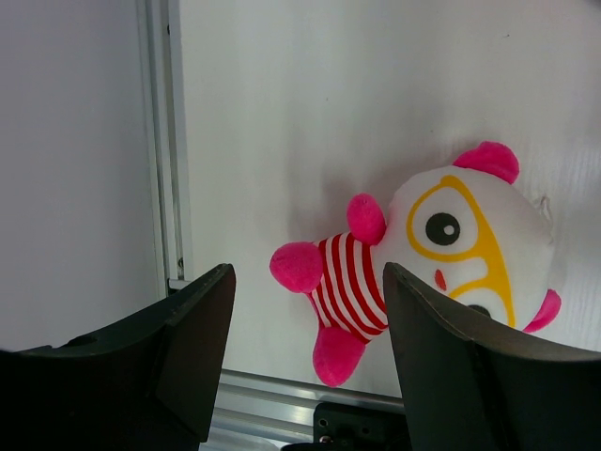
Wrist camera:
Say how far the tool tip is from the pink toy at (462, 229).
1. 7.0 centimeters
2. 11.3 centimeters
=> 2. 11.3 centimeters
